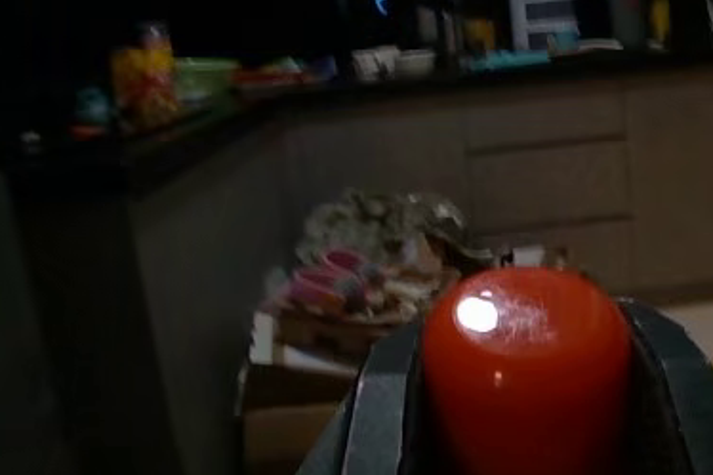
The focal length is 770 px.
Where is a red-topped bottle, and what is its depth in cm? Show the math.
Position in the image: (527, 384)
Edges: (435, 448), (622, 448)
Apparent span = 622 - 435 = 187 px
True span ≈ 2.1 cm
Distance from the camera = focal length * true span / apparent span = 770 * 2.1 / 187 = 8.6 cm
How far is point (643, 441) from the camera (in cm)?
8.5
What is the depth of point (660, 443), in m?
0.078
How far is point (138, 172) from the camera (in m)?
1.069
